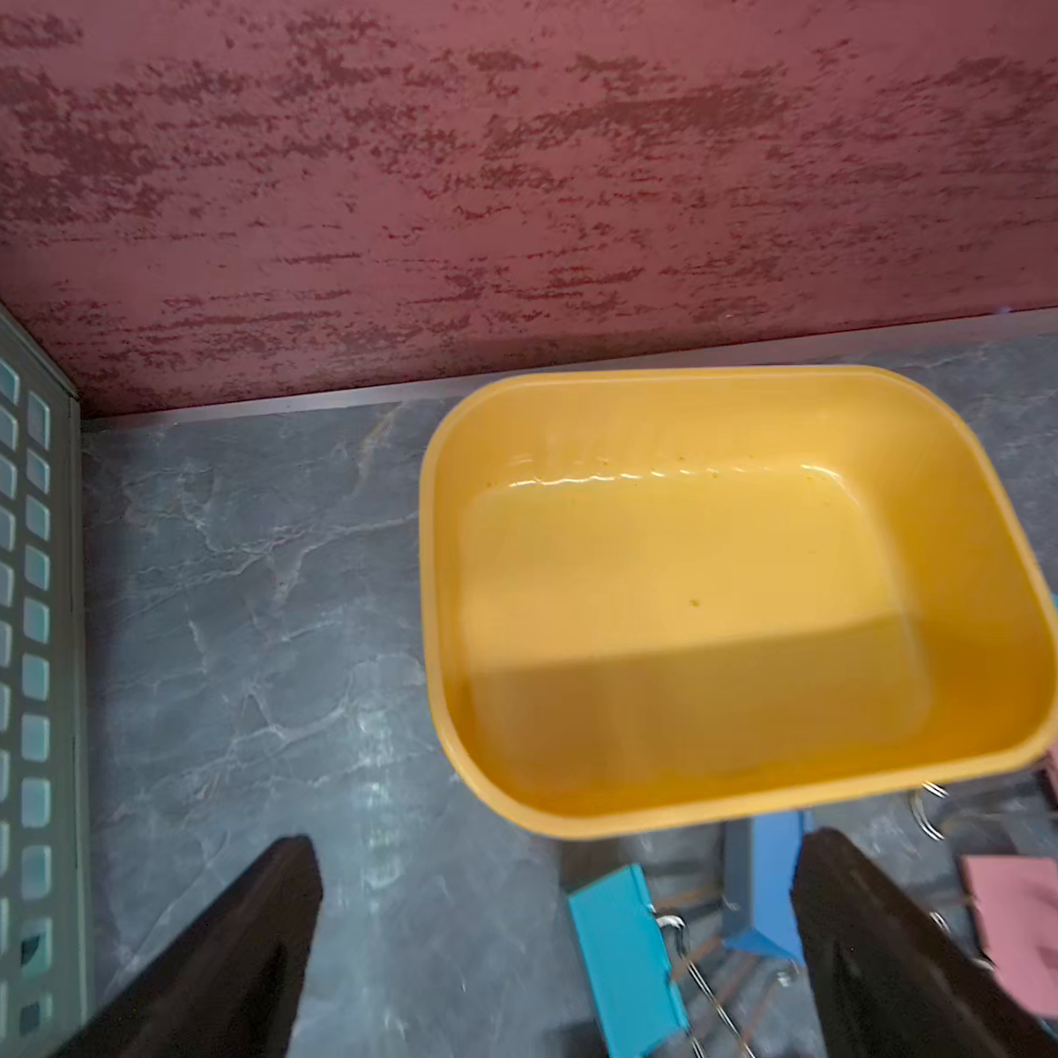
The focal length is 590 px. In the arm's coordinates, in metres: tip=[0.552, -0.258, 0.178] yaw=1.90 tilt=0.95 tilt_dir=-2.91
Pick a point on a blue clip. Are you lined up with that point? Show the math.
Blue clip: pixel (642, 1011)
Spot straight below the gripper: (504, 854)
Offset right in the image ≈ 0.048 m
Offset up in the image ≈ -0.046 m
Image right, in the arm's axes = (cos(yaw), sin(yaw)) = (cos(1.90), sin(1.90)) = (-0.323, 0.946)
Image up, in the arm's axes = (-sin(yaw), cos(yaw)) = (-0.946, -0.323)
Move = offset right * image right + offset up * image up = 0.048 * (-0.323, 0.946) + (-0.046) * (-0.946, -0.323) = (0.028, 0.060) m
Target = tip + move = (0.552, -0.258) + (0.028, 0.060) = (0.580, -0.198) m
Distance to move = sqrt(0.028^2 + 0.060^2) = 0.066 m
Lined up (within 0.02 m)? 0.066 >= 0.02, so no
